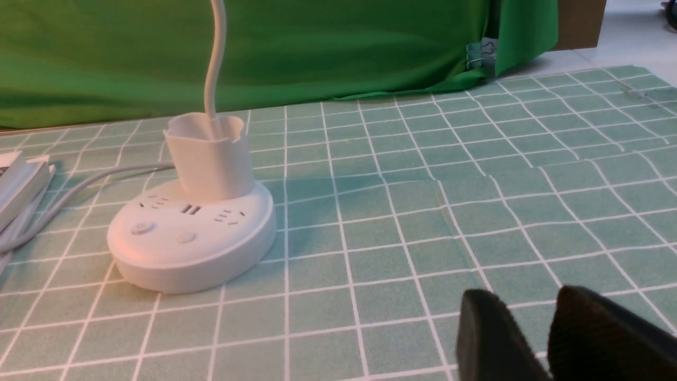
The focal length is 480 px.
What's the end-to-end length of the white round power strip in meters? 0.130
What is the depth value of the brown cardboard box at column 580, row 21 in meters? 0.715
